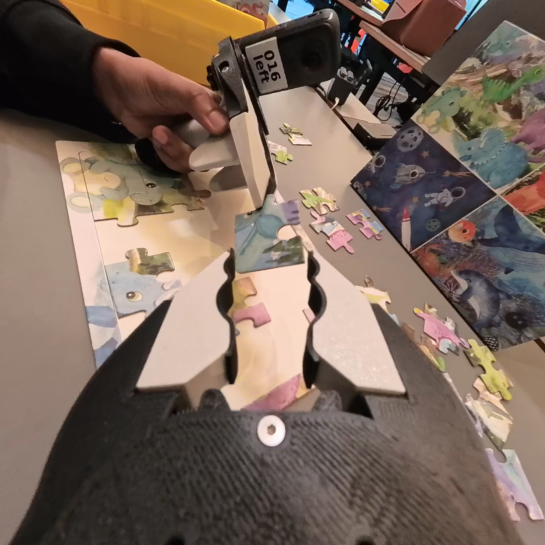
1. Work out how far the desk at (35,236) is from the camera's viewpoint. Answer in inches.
6.7
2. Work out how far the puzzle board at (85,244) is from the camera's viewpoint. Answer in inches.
7.0
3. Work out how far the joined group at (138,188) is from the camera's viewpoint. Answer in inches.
8.8
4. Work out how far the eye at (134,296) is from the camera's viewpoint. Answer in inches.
6.7
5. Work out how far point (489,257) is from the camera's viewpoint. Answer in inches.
10.7
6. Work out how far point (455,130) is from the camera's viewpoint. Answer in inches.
11.2
